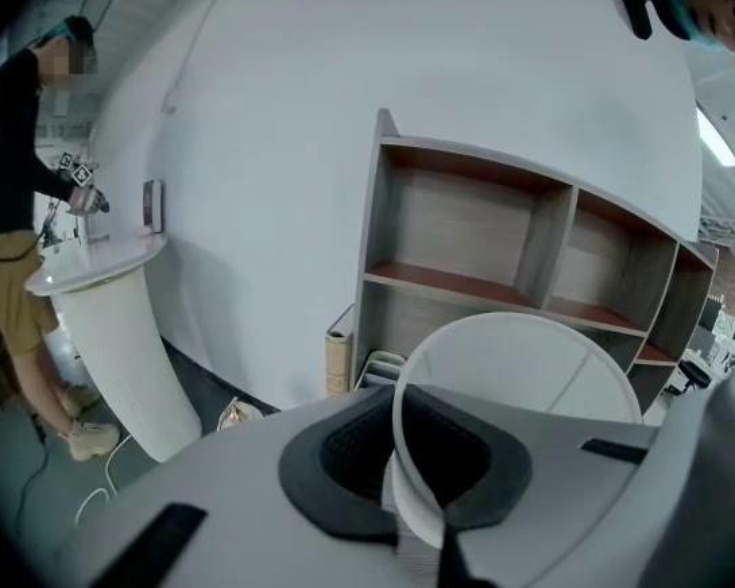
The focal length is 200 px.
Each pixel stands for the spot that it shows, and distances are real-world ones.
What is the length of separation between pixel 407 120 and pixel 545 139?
30.0 centimetres

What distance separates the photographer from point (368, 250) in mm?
336

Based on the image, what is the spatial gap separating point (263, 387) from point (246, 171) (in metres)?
0.790

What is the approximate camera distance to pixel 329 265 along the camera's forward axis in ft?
1.645

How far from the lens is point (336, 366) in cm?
38.6

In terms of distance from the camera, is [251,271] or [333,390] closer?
[333,390]

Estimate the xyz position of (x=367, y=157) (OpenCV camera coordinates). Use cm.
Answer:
(-0.6, -29.8, 39.3)

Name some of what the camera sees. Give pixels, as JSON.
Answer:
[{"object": "white shade", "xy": [526, 366]}]

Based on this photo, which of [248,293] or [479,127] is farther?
[248,293]

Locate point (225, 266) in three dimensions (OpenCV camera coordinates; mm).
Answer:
(-478, -90, 620)

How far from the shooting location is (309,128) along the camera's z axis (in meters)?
0.406

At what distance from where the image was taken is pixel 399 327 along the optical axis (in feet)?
1.641

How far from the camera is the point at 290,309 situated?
0.586 m

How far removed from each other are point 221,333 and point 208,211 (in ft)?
1.548

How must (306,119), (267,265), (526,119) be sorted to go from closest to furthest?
1. (526,119)
2. (306,119)
3. (267,265)

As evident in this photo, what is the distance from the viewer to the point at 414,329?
1.610 ft

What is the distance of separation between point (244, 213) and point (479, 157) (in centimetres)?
60.2

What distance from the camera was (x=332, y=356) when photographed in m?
0.379
